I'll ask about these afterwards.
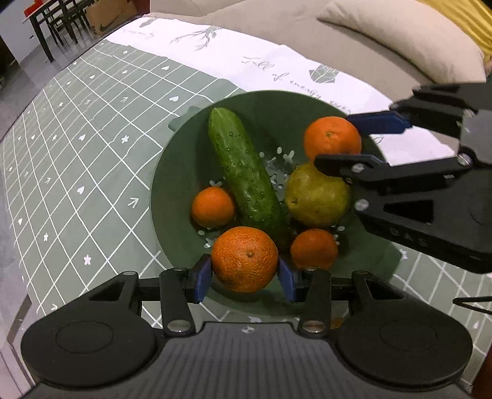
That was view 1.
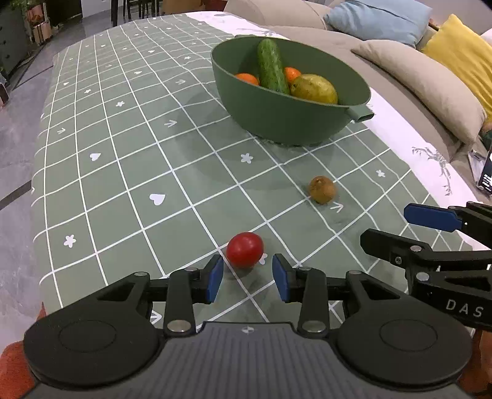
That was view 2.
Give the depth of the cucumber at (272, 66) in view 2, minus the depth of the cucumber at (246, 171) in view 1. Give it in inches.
2.5 in
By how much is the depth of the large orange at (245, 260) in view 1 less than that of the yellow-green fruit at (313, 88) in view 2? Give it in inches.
4.5 in
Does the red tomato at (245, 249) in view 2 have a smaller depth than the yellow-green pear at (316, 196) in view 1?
yes
